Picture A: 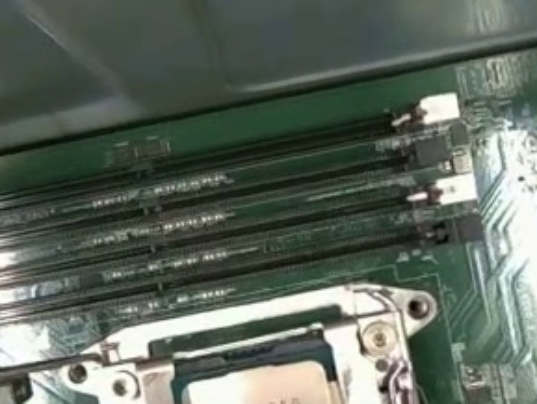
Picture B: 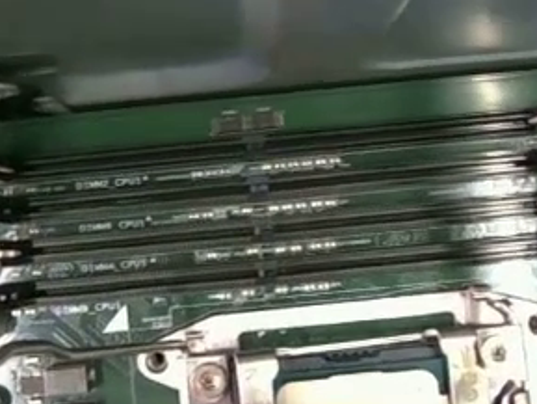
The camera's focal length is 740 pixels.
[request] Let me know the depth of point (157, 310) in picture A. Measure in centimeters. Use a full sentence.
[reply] From the lens, point (157, 310) in picture A is about 19.9cm away.
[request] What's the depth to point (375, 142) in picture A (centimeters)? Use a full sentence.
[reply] Point (375, 142) in picture A sits 19.9cm from the camera.
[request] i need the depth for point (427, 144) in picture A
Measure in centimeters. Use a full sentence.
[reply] Point (427, 144) in picture A appears at a camera distance of 18.5cm.
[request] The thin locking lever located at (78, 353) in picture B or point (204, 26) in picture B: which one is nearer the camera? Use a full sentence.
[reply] The nearer to the camera, of the thin locking lever located at (78, 353) in picture B and point (204, 26) in picture B, is point (204, 26) in picture B.
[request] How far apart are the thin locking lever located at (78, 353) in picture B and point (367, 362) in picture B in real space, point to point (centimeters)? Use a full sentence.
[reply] The thin locking lever located at (78, 353) in picture B and point (367, 362) in picture B are 7.0cm apart.
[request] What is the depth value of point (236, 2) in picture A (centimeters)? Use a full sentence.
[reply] By my estimate, point (236, 2) in picture A is 12.3cm from the camera.
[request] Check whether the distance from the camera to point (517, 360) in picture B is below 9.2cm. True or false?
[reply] false
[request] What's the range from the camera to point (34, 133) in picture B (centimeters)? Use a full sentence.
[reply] The camera sees point (34, 133) in picture B at a depth of 18.1cm.
